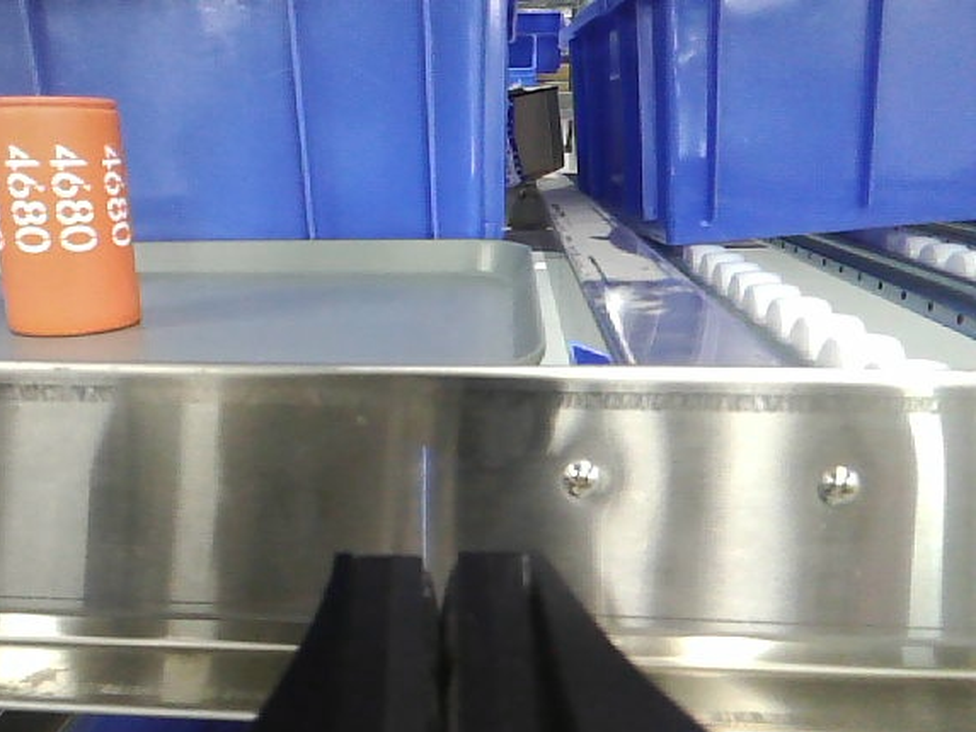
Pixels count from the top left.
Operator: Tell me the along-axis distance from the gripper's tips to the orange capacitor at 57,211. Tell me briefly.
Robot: The orange capacitor at 57,211 is 0.190m ahead.
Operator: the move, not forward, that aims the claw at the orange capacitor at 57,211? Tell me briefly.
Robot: Correction is 0.125m left and 0.021m up.
